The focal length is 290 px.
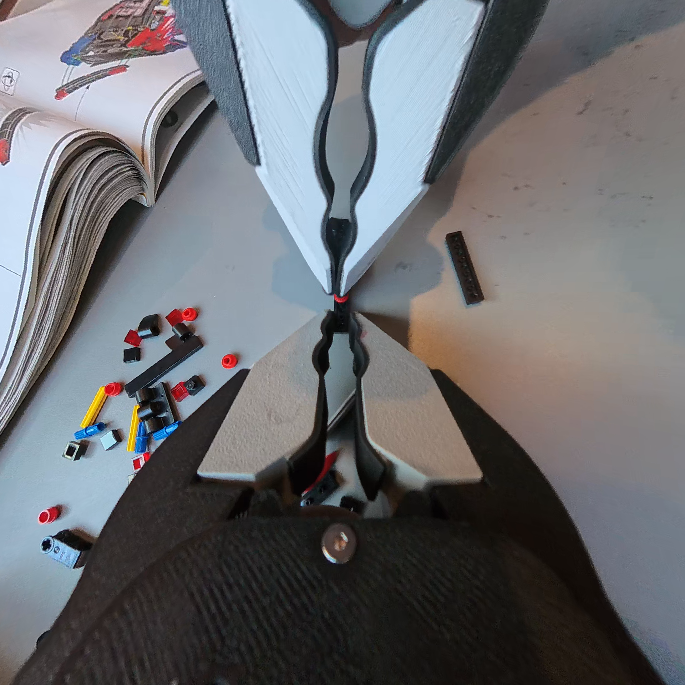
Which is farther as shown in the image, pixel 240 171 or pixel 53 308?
pixel 240 171

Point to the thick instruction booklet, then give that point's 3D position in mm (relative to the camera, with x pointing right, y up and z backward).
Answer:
(74, 167), at (-136, 89, -146)

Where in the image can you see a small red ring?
(340, 298)

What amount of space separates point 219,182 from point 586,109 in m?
0.223

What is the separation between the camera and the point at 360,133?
0.182m

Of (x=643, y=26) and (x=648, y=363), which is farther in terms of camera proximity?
(x=643, y=26)

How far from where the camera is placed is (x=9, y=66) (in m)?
0.196

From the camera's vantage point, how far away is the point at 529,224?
0.154m

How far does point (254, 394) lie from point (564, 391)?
138 mm

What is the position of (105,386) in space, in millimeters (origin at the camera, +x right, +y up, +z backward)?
(-130, -24, -157)

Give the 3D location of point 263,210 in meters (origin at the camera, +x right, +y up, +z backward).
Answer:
(-0.049, 0.082, -0.178)

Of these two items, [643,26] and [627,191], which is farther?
[643,26]

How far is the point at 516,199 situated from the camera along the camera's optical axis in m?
0.158

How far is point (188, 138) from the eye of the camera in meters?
0.198

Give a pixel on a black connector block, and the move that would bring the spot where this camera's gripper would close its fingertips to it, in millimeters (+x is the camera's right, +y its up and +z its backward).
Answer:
(65, 549), offset (-133, -114, 15)

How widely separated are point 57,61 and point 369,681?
1.111 ft

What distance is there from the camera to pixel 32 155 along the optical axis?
14.0 cm

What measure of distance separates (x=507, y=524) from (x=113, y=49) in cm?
33.3

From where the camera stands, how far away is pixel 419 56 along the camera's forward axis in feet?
0.243

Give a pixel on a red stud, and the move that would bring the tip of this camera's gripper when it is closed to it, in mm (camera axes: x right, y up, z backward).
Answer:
(49,514), offset (-147, -102, 8)

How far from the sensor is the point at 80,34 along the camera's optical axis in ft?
0.680

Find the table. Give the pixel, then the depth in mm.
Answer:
(556, 370), 136 mm
